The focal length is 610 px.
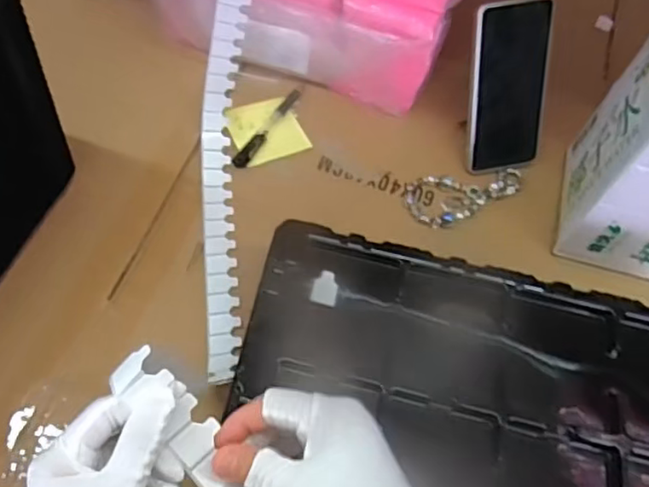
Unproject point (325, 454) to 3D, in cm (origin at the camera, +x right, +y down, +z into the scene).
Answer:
(0.0, 10.5, 31.0)

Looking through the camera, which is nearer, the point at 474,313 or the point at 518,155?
the point at 474,313

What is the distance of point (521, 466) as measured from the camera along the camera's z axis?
0.440 m

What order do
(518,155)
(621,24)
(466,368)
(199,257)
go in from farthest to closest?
(621,24)
(518,155)
(199,257)
(466,368)

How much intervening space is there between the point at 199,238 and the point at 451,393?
0.267m

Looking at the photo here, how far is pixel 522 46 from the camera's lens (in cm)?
71.4

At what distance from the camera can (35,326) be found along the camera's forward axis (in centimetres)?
50.5

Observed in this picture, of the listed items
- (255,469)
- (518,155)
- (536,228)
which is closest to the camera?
(255,469)

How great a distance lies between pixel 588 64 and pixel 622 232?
11.30 inches

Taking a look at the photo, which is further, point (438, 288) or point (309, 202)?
point (309, 202)

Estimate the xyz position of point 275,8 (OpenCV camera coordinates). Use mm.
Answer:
(-51, -238, 618)

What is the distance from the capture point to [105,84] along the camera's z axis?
653mm

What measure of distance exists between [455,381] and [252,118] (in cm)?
35.3

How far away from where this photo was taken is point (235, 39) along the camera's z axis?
564 mm

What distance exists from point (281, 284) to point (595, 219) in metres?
0.287

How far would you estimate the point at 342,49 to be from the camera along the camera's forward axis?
2.072 ft

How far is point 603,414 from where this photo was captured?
46.3 centimetres

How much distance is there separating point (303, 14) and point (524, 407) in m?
0.411

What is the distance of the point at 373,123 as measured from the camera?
68.2cm

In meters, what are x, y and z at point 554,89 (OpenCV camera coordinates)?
(0.265, -0.179, 0.751)

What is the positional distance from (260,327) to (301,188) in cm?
20.4

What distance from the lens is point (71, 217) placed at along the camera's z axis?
0.568 meters

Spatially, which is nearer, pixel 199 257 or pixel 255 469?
pixel 255 469
